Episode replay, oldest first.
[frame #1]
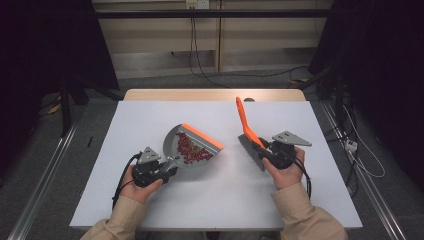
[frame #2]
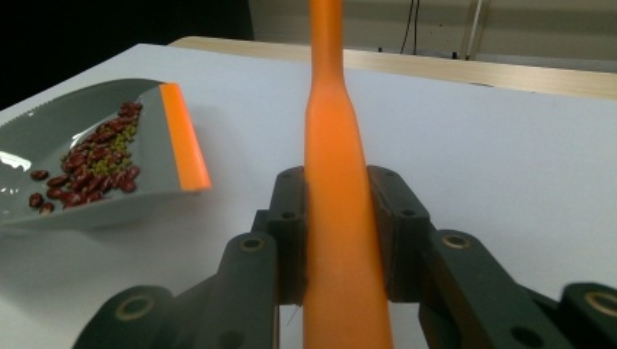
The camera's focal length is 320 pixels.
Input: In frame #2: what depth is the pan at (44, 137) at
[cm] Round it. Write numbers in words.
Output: twenty-seven centimetres
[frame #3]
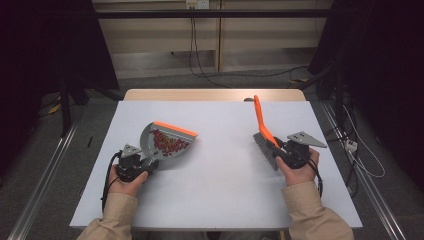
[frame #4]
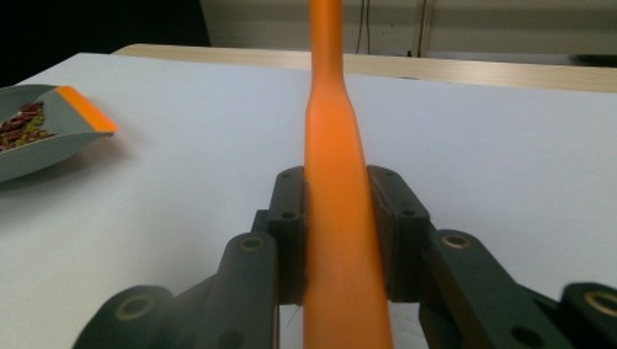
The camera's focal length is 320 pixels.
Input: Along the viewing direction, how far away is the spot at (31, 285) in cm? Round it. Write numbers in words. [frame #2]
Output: twenty centimetres
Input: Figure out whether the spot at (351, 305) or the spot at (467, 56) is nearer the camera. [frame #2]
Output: the spot at (351, 305)
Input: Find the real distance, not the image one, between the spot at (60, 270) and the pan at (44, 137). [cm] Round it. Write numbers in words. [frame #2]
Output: thirteen centimetres
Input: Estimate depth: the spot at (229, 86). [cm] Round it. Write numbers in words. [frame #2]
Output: thirty-nine centimetres
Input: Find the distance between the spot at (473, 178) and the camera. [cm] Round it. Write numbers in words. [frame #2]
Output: twenty-three centimetres
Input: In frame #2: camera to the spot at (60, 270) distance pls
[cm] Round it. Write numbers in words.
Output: twenty-one centimetres
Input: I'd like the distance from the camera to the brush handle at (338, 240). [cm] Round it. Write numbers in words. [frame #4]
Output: nine centimetres
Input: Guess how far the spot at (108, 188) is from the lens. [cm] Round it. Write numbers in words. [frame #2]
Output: twenty-one centimetres
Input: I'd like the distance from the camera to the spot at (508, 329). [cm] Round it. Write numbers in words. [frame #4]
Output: five centimetres
